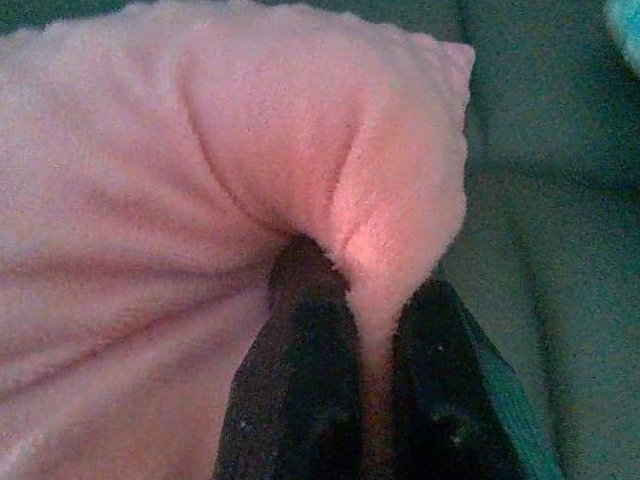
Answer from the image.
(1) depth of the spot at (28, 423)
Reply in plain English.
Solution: Measured from the camera, the spot at (28, 423) is 79 mm away.
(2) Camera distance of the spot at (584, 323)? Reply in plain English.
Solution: The depth of the spot at (584, 323) is 224 mm.
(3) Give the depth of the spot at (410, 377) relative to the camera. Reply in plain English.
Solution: In camera coordinates, the spot at (410, 377) has a depth of 63 mm.
